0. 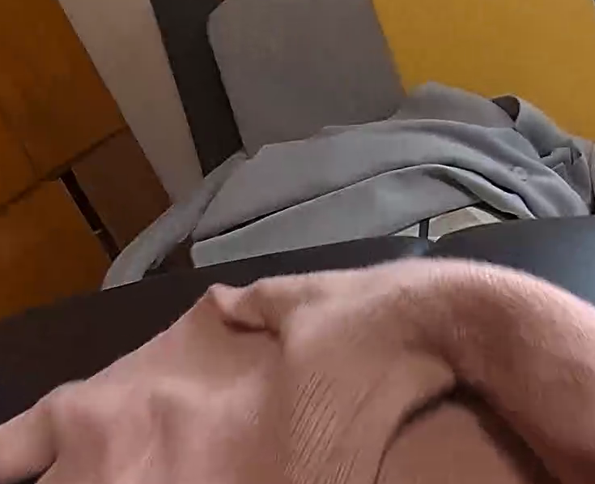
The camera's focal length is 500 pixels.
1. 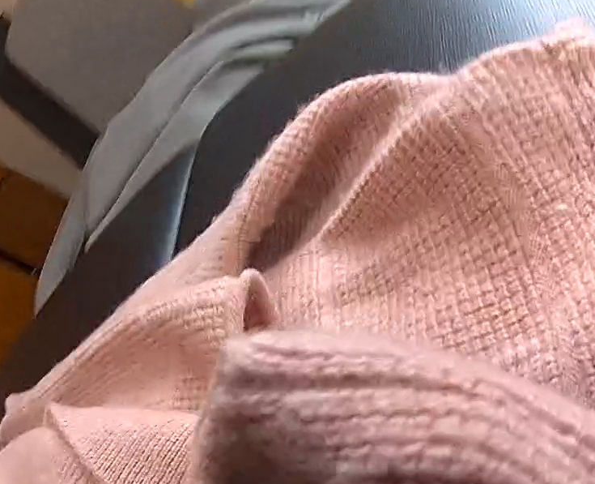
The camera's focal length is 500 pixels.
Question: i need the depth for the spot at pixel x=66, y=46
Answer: 91.4 cm

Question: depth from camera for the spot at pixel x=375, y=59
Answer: 24.6 cm

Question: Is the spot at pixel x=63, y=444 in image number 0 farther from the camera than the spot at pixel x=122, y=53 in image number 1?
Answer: No

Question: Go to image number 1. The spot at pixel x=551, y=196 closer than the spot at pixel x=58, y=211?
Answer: Yes

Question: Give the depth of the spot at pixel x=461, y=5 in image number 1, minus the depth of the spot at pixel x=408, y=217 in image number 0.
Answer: -42.5 cm

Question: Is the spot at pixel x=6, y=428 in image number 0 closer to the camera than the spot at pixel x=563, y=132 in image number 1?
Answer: No

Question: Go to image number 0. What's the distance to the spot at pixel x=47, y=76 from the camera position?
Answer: 122.4 cm

